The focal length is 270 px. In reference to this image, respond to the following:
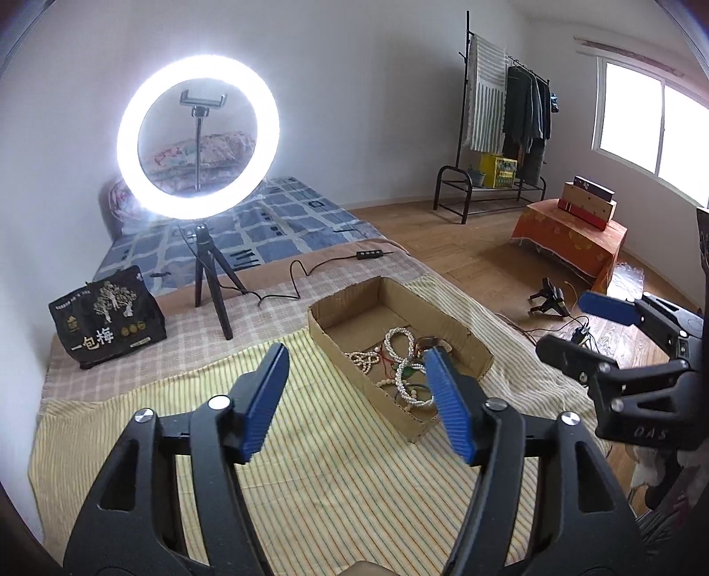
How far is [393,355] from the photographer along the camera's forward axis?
41.4 centimetres

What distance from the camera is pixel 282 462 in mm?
268

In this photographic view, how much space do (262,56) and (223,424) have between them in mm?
1759

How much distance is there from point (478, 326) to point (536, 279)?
3.590 ft

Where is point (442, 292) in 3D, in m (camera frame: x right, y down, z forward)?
(0.187, 0.028, 0.563)

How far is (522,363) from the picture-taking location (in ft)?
1.310

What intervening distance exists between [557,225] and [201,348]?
175.5 cm

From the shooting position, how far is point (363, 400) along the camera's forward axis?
354mm

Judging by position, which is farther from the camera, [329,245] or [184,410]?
[329,245]

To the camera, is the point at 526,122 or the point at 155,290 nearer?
the point at 155,290

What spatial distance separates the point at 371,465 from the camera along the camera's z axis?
0.901 ft

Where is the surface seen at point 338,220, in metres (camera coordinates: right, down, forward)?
(-0.060, -0.211, 0.960)

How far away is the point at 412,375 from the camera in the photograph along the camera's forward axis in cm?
38.4

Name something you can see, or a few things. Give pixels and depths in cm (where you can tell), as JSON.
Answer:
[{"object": "open cardboard box", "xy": [479, 352], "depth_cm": 37.3}, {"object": "black snack bag", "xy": [108, 317]}, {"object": "small tripod", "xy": [550, 301], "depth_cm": 97.5}, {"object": "yellow striped cloth", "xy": [309, 465], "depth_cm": 27.0}, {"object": "black tripod", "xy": [199, 137], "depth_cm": 30.6}]

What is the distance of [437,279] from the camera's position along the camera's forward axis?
1.964 ft

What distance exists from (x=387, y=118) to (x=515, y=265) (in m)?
1.322

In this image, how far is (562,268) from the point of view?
1.384m

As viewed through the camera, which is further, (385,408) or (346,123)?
(346,123)
